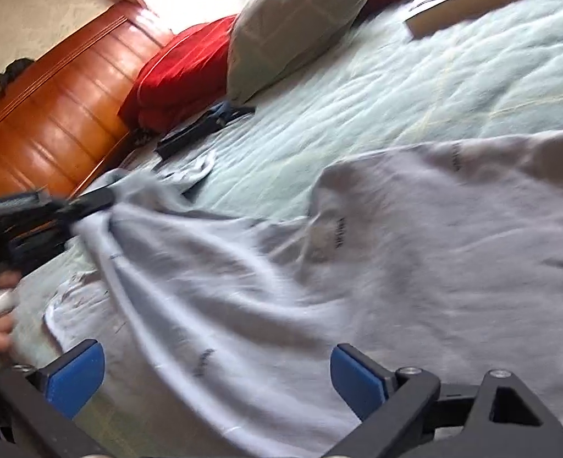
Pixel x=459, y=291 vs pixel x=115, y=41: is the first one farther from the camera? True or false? False.
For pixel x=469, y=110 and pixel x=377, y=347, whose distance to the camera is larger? pixel x=469, y=110
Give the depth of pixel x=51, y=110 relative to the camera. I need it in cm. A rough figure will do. 132
